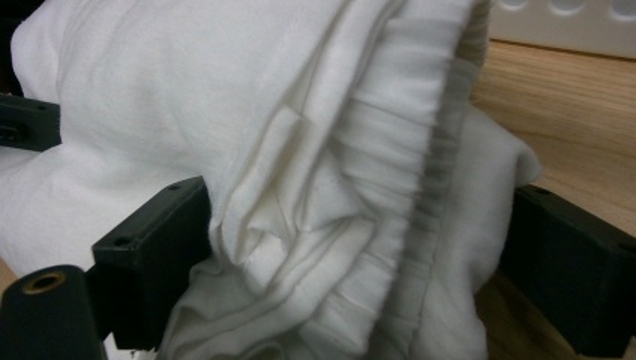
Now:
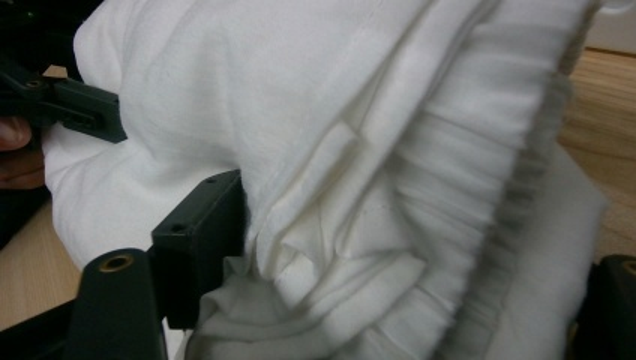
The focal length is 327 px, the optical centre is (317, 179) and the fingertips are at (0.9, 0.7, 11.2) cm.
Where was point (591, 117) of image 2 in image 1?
[505, 100]
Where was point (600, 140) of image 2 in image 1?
[512, 119]
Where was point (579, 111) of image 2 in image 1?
[495, 95]
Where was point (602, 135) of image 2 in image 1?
[513, 115]
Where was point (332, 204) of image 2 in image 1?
[286, 186]
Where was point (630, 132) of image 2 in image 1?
[534, 111]
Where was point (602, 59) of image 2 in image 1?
[511, 50]
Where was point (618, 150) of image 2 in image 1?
[526, 127]
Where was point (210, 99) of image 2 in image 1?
[151, 97]
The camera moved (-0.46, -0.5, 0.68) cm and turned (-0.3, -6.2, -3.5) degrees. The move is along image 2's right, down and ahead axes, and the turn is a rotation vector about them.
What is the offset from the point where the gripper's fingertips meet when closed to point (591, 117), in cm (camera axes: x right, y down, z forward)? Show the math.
Match in image 1: (505, 100)
Lens distortion: small
Without the rotation = (505, 100) rotated by (0.3, 6.2, 3.5) degrees = (561, 106)
Parallax in x = 561 − 591 = -30 px
Pixels from centre = 561 − 317 = 244 px
Depth = (focal length × move right − pixels from centre × move ahead) / parallax = (327 × (-0.46) − 244 × 0.68) / (-30) = (-150.42 − 165.92) / (-30) = -316.34 / (-30) = 10.5 cm
Right of the camera = (x − centre x) × depth / focal length = (591 − 317) × 10.5 / 327 = 8.8 cm
Down from the camera = (y − centre y) × depth / focal length = (117 − 179) × 10.5 / 327 = -2.0 cm
From the fingertips = (right, down, depth) − fingertips = (8.8, -2.0, 10.5) − (0.9, 0.7, 11.2) = (7.9, -2.7, -0.7) cm
Between the fingers? no
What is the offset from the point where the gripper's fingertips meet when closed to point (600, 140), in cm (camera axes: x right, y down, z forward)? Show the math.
Match in image 1: (512, 119)
Lens distortion: small
Without the rotation = (512, 119) rotated by (0.3, 6.2, 3.5) degrees = (567, 127)
Parallax in x = 567 − 600 = -33 px
Pixels from centre = 567 − 317 = 250 px
Depth = (focal length × move right − pixels from centre × move ahead) / parallax = (327 × (-0.46) − 250 × 0.68) / (-33) = (-150.42 − 170) / (-33) = -320.42 / (-33) = 9.7 cm
Right of the camera = (x − centre x) × depth / focal length = (600 − 317) × 9.7 / 327 = 8.4 cm
Down from the camera = (y − centre y) × depth / focal length = (140 − 179) × 9.7 / 327 = -1.2 cm
From the fingertips = (right, down, depth) − fingertips = (8.4, -1.2, 9.7) − (0.9, 0.7, 11.2) = (7.5, -1.9, -1.5) cm
Between the fingers? no
